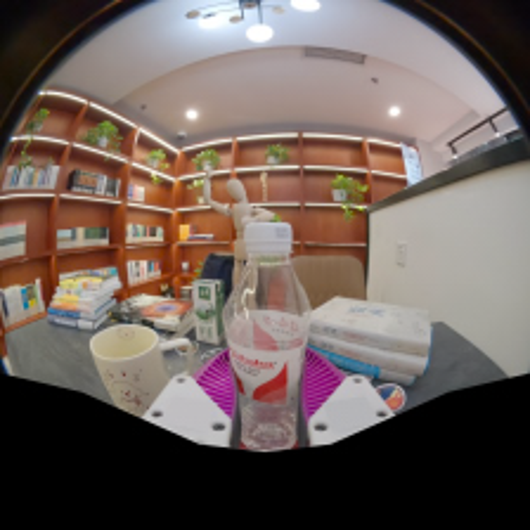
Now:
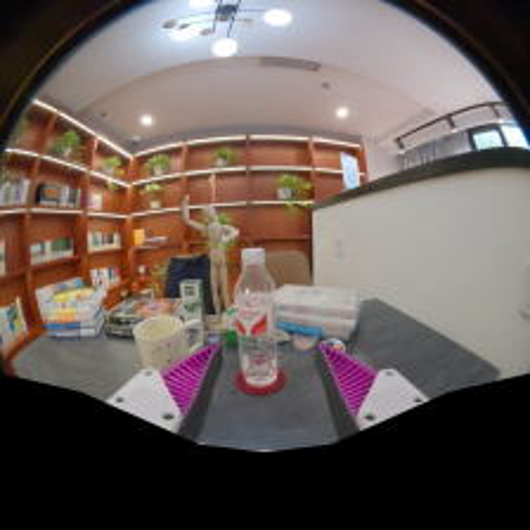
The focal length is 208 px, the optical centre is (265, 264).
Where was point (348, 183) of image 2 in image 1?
[411, 179]
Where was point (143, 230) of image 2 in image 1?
[188, 226]
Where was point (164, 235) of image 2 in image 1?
[211, 232]
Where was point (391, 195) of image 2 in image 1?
[464, 188]
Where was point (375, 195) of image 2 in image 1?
[444, 189]
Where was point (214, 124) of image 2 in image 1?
[263, 120]
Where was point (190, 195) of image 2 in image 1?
hidden
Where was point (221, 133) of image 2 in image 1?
[272, 130]
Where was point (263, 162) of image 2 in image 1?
[317, 161]
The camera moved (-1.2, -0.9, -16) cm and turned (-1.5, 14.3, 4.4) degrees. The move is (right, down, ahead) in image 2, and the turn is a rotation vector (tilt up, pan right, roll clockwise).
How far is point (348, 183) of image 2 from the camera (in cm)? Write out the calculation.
In image 1: (411, 179)
Lens distortion: too large to triangulate
Estimated depth ≈ 91.0 cm
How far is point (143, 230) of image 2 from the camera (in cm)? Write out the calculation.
In image 1: (188, 226)
Lens distortion: too large to triangulate
Estimated depth ≈ 224.9 cm
